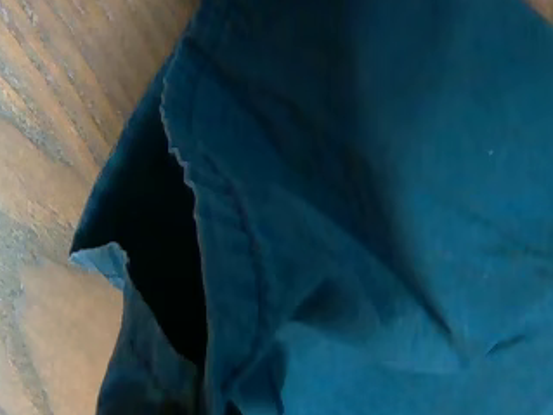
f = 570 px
the surface at (175,56) distance from lens (centimetres):
19.5
camera-nearest of the surface at (214,96) and the surface at (545,42):
surface at (214,96)
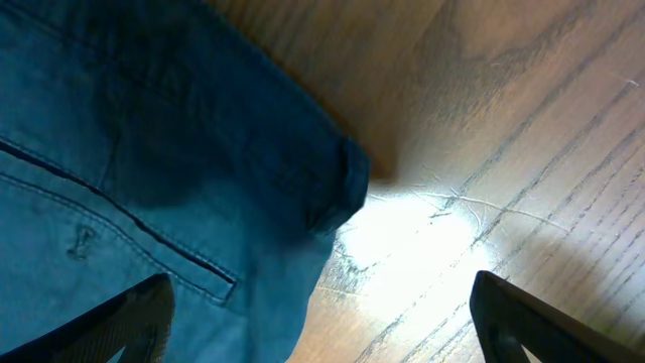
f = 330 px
the surface at (551,332) distance from lens (centimetres):
6.3
camera-nearest of the surface at (361,309) and the surface at (529,347):
surface at (529,347)
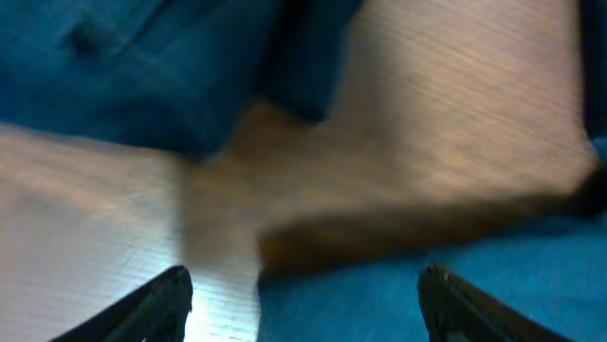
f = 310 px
the surface at (49,112) distance from lens (centimetres):
10.9
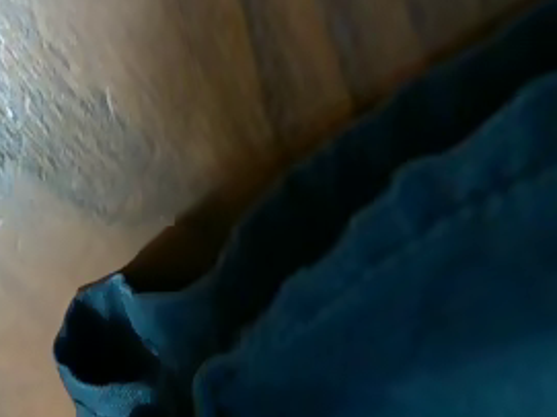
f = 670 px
the surface at (288,372) distance from lens (centimetres):
9.4
